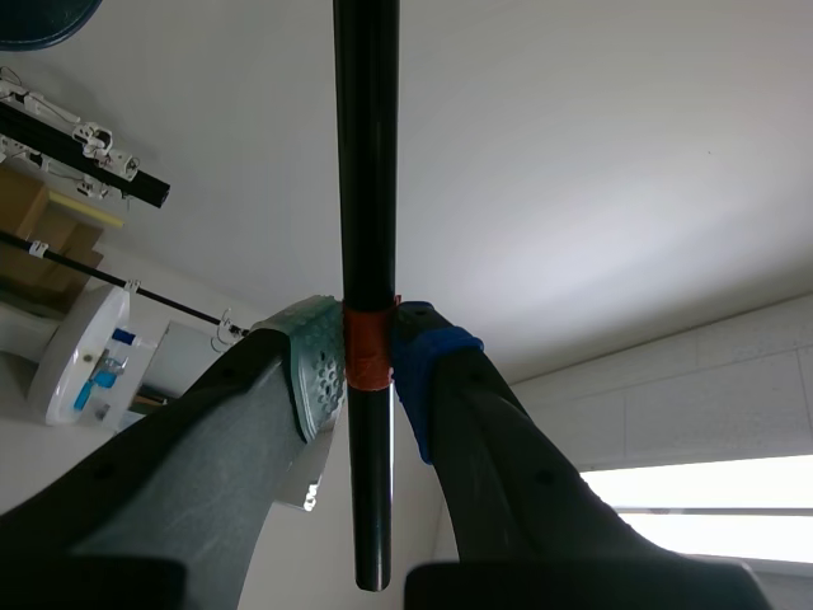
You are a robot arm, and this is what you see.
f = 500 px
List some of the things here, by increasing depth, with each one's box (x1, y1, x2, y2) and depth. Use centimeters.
1. white round container: [28, 286, 130, 424]; 166.1 cm
2. cardboard box: [0, 165, 48, 239]; 179.4 cm

